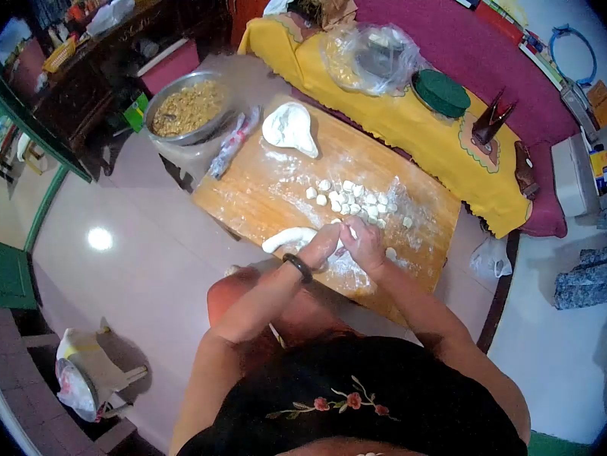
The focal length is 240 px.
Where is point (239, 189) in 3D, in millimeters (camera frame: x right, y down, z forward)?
(-164, -100, 587)

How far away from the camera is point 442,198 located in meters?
0.632

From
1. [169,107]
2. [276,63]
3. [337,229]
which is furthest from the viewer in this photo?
[276,63]

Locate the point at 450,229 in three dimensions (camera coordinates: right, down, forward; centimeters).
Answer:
(44.1, 0.5, 60.7)

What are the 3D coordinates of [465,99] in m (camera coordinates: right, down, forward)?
(0.693, -0.549, 0.716)

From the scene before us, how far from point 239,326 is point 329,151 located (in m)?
0.495

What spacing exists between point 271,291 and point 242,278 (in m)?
0.206

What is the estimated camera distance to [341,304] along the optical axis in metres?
0.504

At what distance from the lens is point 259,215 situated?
57.4 cm

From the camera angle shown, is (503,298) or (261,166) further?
(503,298)

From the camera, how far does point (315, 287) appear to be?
0.544 meters

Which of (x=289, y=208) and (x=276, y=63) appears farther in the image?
(x=276, y=63)

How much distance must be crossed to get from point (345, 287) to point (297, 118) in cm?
44.6

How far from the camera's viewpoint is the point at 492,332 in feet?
2.943

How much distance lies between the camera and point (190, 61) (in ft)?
3.848

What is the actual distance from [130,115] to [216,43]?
76.4 cm

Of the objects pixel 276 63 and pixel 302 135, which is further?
pixel 276 63

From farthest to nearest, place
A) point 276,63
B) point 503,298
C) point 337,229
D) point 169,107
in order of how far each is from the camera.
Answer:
point 503,298 → point 276,63 → point 169,107 → point 337,229

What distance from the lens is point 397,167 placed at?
2.083ft

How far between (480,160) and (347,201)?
71.4 cm

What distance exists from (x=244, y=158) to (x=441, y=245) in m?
0.609

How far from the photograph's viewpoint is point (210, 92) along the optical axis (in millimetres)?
585

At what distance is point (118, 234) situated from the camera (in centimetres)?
101.1
